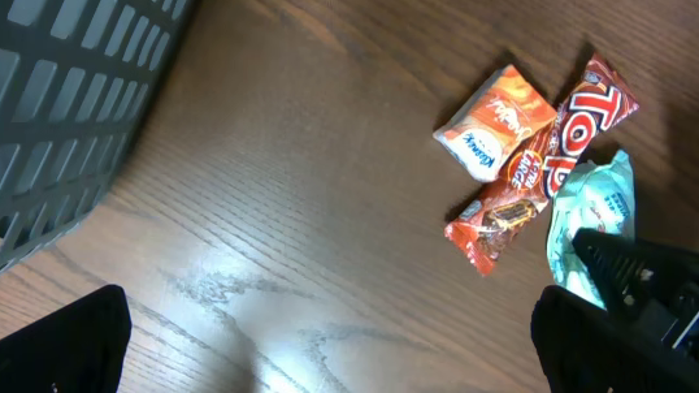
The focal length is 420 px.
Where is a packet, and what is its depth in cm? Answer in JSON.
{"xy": [506, 112], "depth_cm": 29.8}
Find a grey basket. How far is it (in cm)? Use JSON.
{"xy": [53, 3], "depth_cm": 15.1}
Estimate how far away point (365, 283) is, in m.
0.341
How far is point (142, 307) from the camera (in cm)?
34.2
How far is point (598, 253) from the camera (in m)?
0.303
